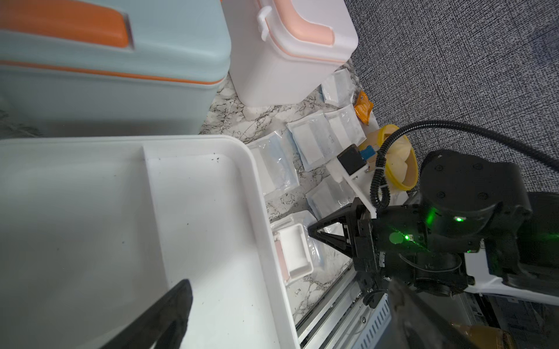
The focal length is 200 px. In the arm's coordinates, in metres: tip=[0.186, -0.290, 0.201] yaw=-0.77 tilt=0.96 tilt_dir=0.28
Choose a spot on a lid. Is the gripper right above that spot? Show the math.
Lid: pixel (311, 26)
Spot straight below the gripper: (228, 272)
Error right in the picture ≈ 0.059 m
Error up in the picture ≈ 0.248 m
Picture right, in the arm's axes = (cos(yaw), sin(yaw)) = (cos(-0.77), sin(-0.77)) = (0.718, -0.696)
Picture up, in the arm's axes = (-sin(yaw), cos(yaw)) = (0.696, 0.718)
Move = error right × picture right + error up × picture up = 0.059 × (0.718, -0.696) + 0.248 × (0.696, 0.718) = (0.215, 0.137) m
New position = tip + move = (0.186, -0.290) + (0.215, 0.137) = (0.401, -0.153) m
Length of the move = √(0.215² + 0.137²) = 0.255 m
Lined up (within 0.02 m)? 0.255 ≥ 0.02, so no
